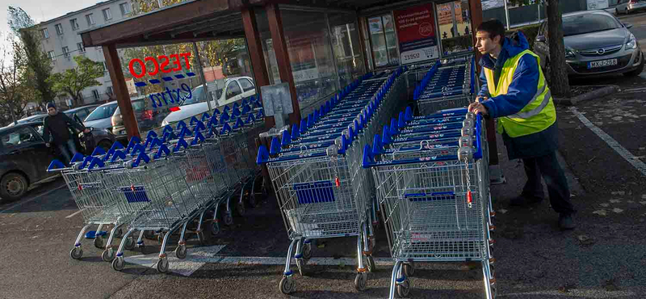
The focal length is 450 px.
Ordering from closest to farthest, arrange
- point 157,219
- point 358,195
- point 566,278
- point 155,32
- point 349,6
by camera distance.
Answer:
point 566,278 → point 358,195 → point 157,219 → point 155,32 → point 349,6

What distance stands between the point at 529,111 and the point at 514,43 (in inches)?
24.1

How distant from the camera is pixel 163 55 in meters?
8.02

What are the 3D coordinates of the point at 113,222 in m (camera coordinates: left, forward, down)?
(2.46, 5.25, 0.86)

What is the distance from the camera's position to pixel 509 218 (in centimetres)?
449

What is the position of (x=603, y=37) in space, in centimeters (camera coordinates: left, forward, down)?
(-619, 989, -247)

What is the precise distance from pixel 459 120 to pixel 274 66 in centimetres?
429

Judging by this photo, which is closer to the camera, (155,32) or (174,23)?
(174,23)

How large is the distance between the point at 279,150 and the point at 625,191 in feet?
11.8

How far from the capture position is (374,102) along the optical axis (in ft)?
18.0

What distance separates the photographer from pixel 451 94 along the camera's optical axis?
534 cm

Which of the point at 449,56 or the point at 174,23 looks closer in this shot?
the point at 174,23

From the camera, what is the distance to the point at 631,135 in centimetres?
631

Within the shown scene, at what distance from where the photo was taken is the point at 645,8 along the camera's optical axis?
2675 cm

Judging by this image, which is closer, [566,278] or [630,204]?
[566,278]

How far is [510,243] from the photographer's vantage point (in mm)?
4012

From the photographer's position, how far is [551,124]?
12.9 ft

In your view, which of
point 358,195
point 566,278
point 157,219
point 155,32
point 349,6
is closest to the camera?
point 566,278

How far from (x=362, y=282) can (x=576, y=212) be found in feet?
7.59

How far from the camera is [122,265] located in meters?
4.93

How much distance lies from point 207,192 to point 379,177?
9.70 ft

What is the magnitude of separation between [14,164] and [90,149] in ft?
4.72

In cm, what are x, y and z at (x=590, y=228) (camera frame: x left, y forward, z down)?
(-241, 403, 71)
